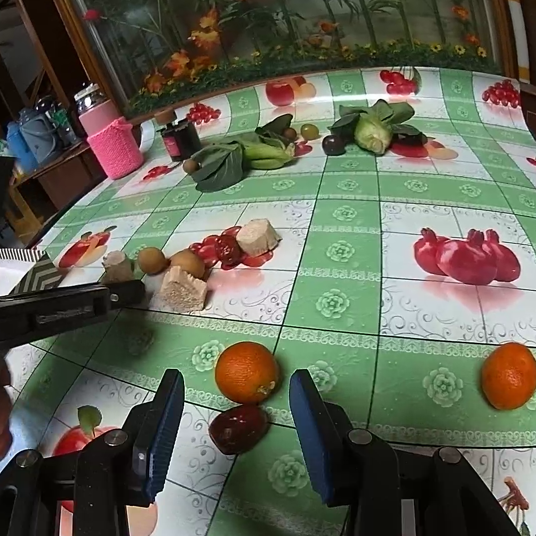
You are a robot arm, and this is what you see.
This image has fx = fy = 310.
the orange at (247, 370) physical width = 3.1 cm.
